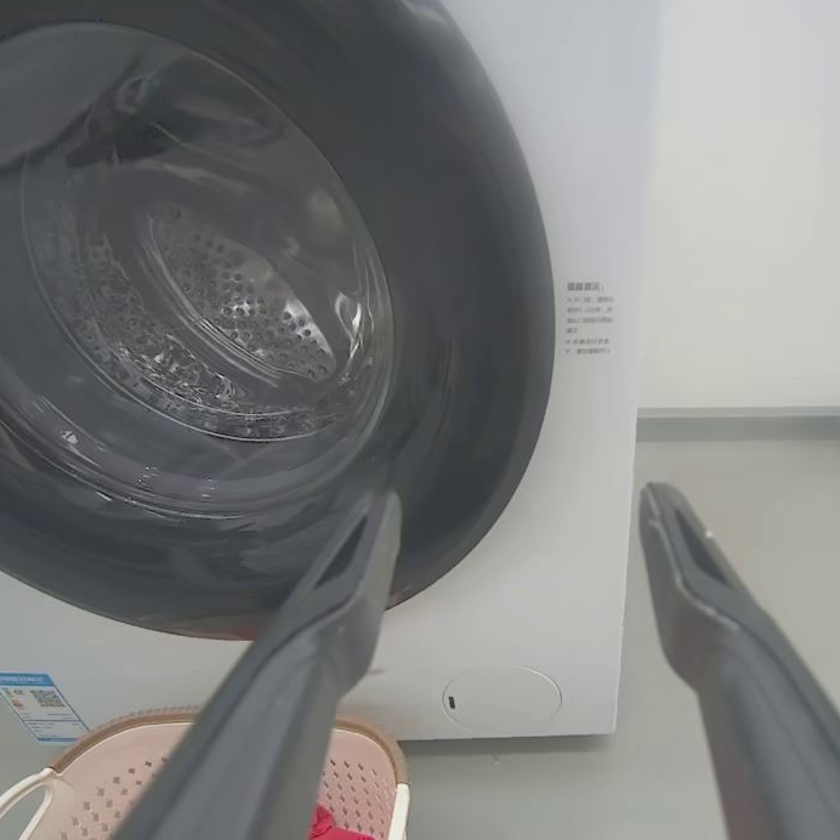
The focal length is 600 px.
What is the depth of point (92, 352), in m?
0.39
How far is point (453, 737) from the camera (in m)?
0.57
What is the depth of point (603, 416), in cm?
39.8
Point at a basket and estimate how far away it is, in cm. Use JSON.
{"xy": [114, 747], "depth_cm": 48.1}
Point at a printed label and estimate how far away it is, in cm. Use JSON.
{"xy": [589, 301], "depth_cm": 36.1}
